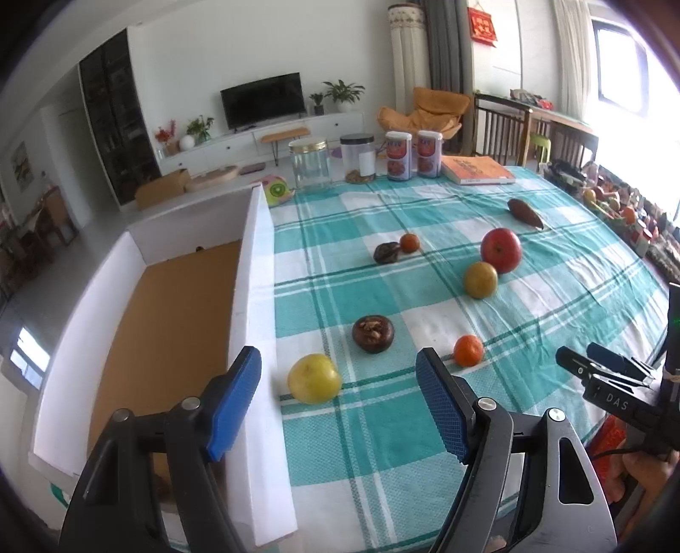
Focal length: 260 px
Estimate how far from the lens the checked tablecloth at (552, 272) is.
328 millimeters
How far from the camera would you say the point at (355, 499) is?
168 millimeters
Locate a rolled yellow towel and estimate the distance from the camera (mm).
no rolled yellow towel in this image
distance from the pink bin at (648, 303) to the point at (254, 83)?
no pink bin in this image
